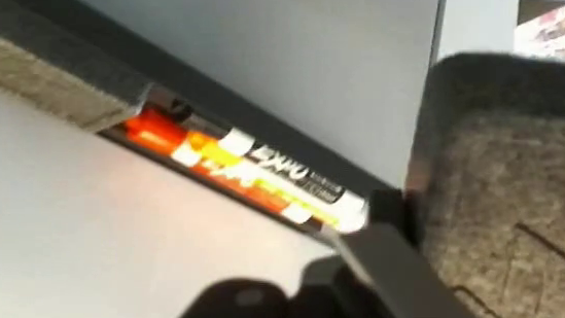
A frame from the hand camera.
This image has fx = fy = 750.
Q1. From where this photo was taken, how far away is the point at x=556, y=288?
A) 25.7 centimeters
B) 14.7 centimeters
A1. B

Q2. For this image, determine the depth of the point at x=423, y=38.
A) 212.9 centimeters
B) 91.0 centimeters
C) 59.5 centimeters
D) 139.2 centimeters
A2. C

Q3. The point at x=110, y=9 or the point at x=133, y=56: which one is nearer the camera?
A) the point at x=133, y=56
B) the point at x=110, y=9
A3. A

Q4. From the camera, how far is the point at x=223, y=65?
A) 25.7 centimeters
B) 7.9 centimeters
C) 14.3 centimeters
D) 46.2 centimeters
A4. D

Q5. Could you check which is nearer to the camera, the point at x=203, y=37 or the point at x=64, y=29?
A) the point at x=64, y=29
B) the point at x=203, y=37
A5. A

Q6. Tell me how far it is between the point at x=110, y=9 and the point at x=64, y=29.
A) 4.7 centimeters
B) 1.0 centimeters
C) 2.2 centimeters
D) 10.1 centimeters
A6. D

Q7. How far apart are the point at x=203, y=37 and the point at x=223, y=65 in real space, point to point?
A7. 2.0 centimeters

